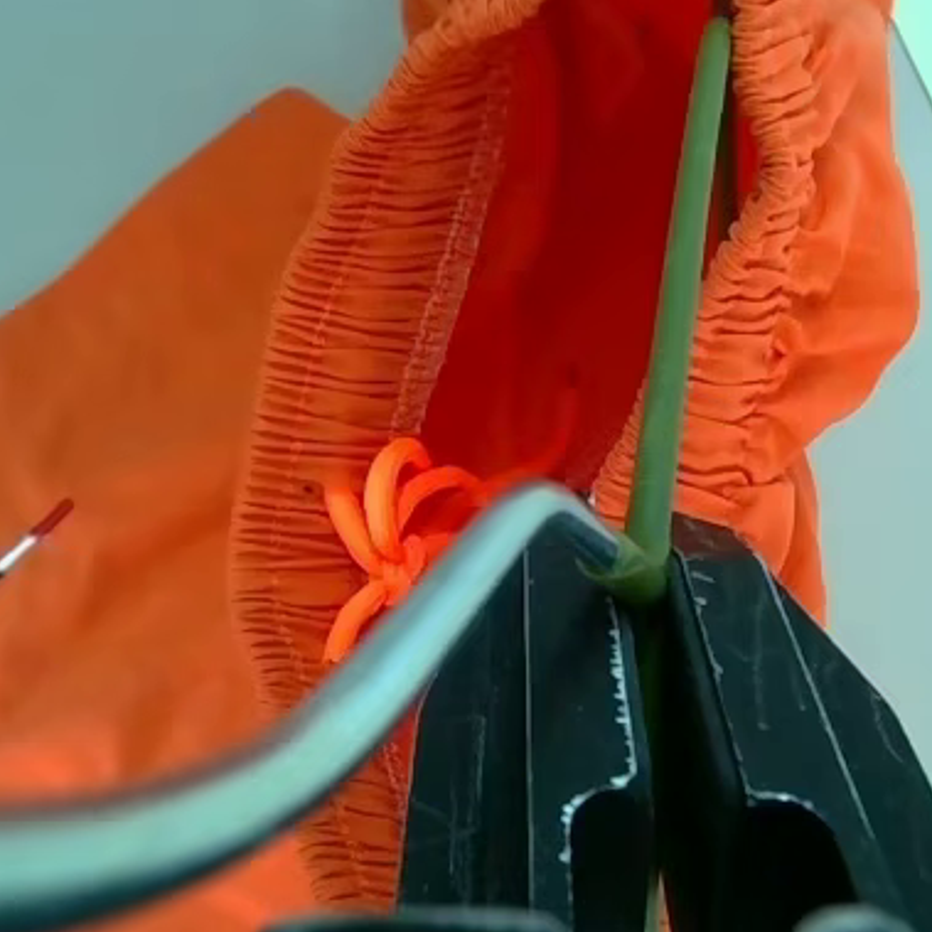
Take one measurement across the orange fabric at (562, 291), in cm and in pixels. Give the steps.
Physical span: about 9.4 cm
Opposite edges: (281, 291), (916, 291)
Apparent span = 916 - 281 = 635 px
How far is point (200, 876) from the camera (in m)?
0.081
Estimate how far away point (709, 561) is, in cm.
7.7
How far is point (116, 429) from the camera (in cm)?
26.9
